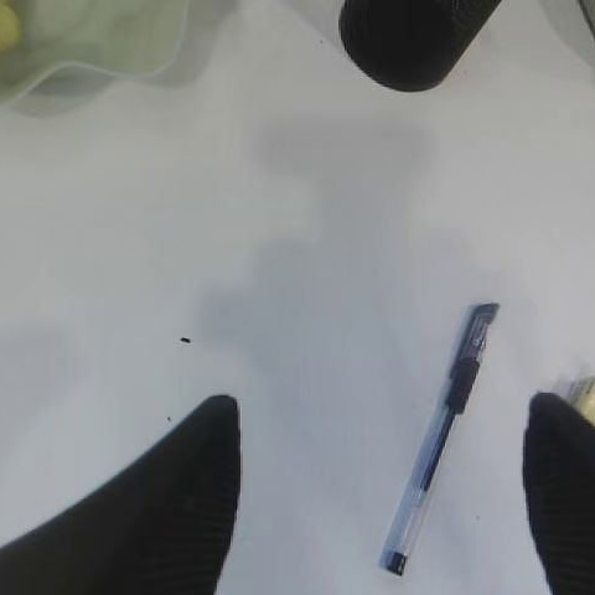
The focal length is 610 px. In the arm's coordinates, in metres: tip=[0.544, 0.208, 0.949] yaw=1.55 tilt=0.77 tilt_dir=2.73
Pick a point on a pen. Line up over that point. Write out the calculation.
Pen: at (409, 520)
Going straight down, the gripper lands at: (240, 466)
Offset right in the picture: about 0.083 m
Offset up in the picture: about -0.023 m
Picture right, in the arm's axes = (cos(yaw), sin(yaw)) = (cos(1.55), sin(1.55)) = (0.021, 1.000)
Picture up, in the arm's axes = (-sin(yaw), cos(yaw)) = (-1.000, 0.021)
Move = offset right * picture right + offset up * picture up = 0.083 * (0.021, 1.000) + (-0.023) * (-1.000, 0.021) = (0.025, 0.083) m
New position = tip + move = (0.544, 0.208) + (0.025, 0.083) = (0.569, 0.291) m
Distance to move = sqrt(0.025^2 + 0.083^2) = 0.087 m
Lined up before moving (within 0.02 m)? 0.087 >= 0.02, so no
